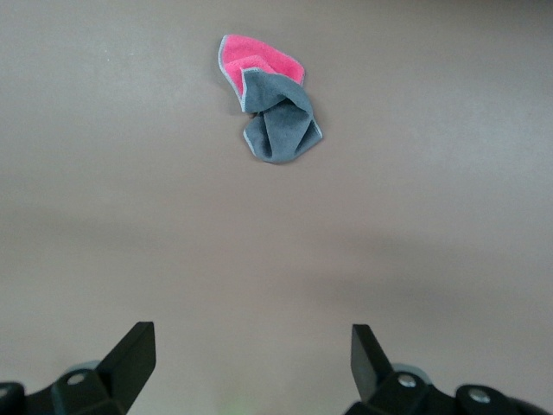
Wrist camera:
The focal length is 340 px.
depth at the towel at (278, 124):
509 millimetres
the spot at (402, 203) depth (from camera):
565 millimetres
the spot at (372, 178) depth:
557 millimetres
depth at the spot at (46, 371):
634 millimetres
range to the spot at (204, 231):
577 millimetres
